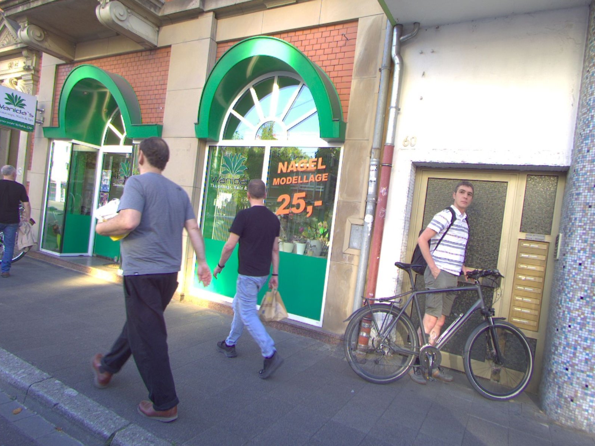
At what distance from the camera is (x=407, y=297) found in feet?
12.5

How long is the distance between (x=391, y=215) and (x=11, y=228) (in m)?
5.94

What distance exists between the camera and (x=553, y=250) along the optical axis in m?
3.64

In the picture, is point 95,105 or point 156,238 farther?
point 95,105

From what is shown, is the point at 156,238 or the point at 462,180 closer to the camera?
the point at 156,238

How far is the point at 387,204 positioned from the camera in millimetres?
4170

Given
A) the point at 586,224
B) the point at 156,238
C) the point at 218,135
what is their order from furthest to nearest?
the point at 218,135
the point at 586,224
the point at 156,238

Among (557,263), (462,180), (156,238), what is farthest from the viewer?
(462,180)

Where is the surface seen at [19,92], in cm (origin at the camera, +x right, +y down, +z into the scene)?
(-637, -288, 878)

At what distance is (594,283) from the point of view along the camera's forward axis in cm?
295

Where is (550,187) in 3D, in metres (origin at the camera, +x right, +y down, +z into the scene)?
(2.57, -0.34, 3.63)

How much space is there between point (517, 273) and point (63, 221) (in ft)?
25.8

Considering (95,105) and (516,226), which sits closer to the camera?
(516,226)

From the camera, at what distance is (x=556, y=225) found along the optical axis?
3.64m

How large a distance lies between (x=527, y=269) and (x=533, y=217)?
525 millimetres

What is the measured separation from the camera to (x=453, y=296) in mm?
3706

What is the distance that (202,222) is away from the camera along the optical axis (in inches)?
111

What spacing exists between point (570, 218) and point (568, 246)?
0.89ft

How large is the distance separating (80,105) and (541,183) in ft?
25.6

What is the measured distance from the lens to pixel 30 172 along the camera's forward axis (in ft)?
27.0

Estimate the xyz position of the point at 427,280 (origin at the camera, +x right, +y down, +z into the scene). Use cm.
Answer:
(133, 57, 368)

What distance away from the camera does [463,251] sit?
3.64 m

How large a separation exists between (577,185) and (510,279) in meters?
1.15
